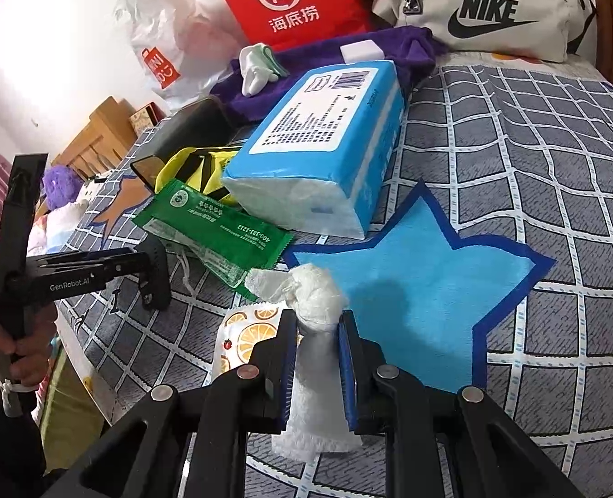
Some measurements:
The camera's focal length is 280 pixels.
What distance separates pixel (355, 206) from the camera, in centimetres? 15.3
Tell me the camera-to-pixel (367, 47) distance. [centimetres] 29.6
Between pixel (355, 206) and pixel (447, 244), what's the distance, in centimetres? 5.7
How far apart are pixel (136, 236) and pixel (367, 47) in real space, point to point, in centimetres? 37.7
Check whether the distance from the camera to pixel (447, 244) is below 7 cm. no
